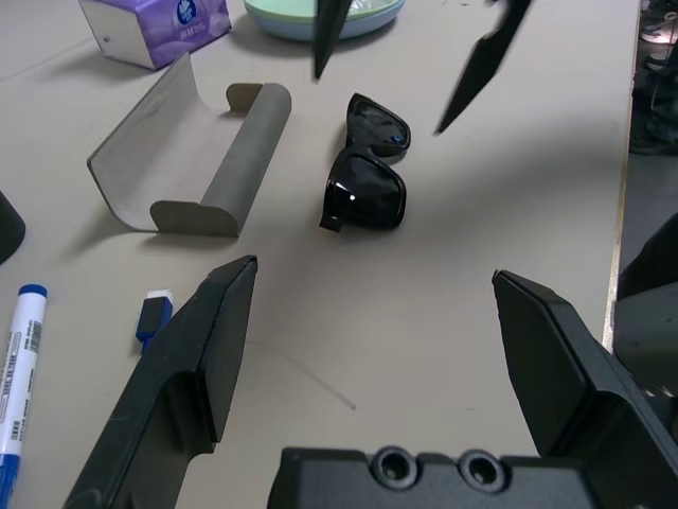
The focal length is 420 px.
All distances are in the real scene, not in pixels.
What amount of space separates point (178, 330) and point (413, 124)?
30.9 cm

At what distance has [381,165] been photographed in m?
0.291

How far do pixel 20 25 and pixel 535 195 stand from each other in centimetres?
66.2

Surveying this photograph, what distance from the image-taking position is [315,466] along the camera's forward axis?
56 millimetres

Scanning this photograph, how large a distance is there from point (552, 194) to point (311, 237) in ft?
0.555

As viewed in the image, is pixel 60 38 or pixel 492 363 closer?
pixel 492 363

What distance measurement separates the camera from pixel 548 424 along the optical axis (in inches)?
3.50

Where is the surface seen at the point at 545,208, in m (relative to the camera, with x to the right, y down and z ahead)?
(0.139, -0.033, 0.280)

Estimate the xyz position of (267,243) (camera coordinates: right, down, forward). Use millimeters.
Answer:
(-46, -9, 273)

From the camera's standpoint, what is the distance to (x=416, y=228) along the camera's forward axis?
10.84 inches

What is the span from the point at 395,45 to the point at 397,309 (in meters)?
0.341

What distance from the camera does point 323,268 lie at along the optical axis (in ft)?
0.845

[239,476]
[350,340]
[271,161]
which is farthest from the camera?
[271,161]

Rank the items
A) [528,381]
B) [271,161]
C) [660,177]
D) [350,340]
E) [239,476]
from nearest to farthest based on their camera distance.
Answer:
[528,381] → [239,476] → [350,340] → [271,161] → [660,177]

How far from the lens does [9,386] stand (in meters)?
0.200

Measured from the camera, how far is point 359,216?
0.264 metres

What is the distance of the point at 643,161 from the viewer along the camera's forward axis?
4.607 feet

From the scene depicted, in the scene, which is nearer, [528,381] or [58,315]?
[528,381]

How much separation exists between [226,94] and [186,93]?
3.4 cm

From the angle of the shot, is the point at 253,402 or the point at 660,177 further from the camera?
the point at 660,177

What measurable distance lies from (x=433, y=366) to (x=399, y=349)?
0.063 ft

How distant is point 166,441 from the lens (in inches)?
3.04

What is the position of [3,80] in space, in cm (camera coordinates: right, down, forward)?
(-35.9, -19.0, 44.3)
